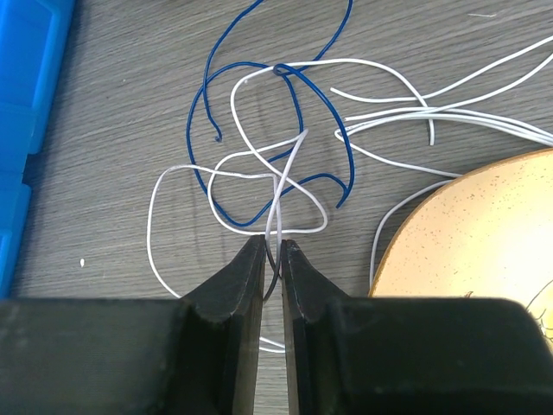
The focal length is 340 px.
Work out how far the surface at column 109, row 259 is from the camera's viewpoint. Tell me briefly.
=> 0.234 m from the camera.
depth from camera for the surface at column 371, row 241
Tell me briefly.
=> Roughly 0.183 m from the viewpoint.
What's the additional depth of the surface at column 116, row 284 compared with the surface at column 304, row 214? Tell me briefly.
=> by 0.037 m
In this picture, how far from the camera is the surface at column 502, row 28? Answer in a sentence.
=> I'd estimate 0.167 m.
